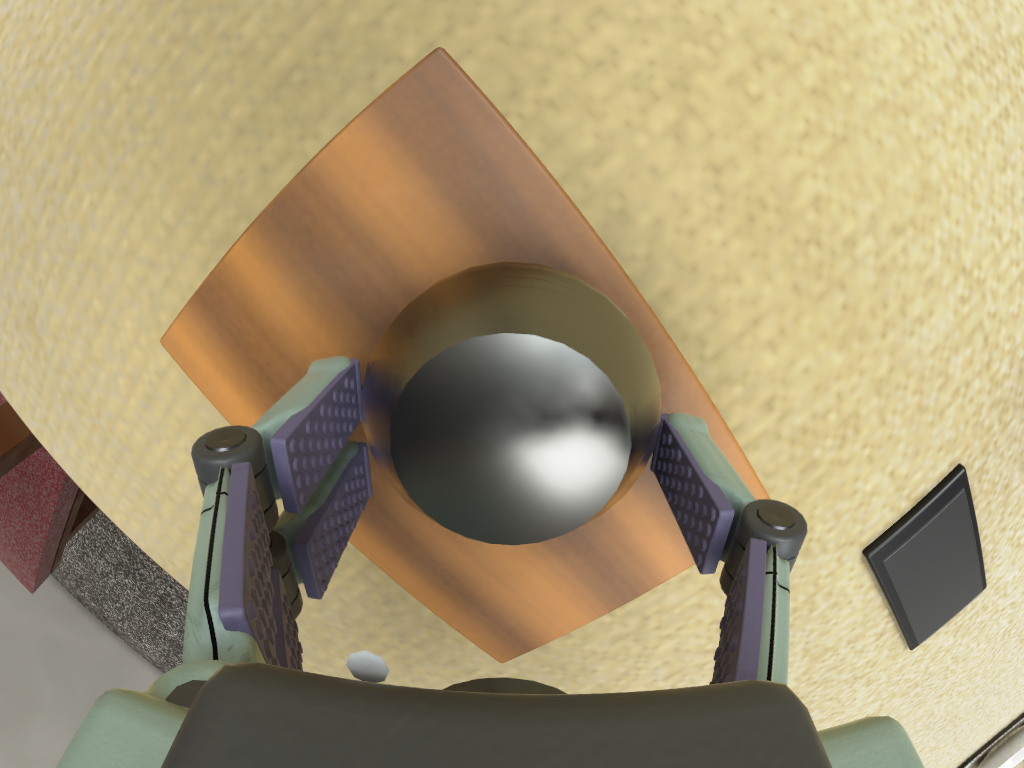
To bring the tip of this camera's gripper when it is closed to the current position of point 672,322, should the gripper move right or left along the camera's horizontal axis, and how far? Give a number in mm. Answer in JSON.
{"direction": "right", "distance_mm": 50}

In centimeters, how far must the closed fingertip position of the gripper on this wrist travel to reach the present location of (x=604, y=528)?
6.7

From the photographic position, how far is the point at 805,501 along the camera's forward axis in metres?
0.17

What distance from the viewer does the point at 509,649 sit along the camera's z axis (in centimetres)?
20.6

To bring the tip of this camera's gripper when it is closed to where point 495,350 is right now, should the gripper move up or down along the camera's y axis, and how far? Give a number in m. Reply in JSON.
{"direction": "up", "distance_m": 0.027}

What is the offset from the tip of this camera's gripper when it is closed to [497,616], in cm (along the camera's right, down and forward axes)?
(-0.5, 7.7, 6.6)

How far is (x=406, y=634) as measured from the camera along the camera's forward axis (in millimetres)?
205

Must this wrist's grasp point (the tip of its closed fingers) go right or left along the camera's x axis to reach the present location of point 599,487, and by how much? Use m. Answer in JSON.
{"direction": "right", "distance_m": 0.023}

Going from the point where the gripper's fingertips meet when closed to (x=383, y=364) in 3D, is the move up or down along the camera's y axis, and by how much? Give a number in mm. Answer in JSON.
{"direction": "up", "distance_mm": 25}

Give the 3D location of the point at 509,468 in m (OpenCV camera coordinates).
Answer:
(-0.001, 0.020, 0.121)

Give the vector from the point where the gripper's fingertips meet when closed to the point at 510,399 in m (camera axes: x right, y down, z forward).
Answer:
(0.000, -0.016, -0.016)

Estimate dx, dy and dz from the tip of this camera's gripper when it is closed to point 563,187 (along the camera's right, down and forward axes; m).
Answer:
(0.015, -0.075, 0.005)

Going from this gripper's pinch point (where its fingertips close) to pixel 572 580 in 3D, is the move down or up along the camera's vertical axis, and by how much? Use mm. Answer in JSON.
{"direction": "down", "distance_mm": 57}

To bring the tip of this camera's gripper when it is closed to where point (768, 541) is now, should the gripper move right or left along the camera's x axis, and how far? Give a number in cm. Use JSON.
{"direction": "right", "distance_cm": 5.0}

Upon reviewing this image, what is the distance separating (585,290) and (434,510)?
69mm

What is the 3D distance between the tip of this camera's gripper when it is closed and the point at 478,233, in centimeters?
6.4

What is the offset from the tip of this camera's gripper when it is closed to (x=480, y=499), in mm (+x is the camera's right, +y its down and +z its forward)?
(-7, 9, -6)

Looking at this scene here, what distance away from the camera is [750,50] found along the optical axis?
0.384ft

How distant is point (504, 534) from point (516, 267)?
70 millimetres

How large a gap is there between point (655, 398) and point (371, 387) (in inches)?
2.97
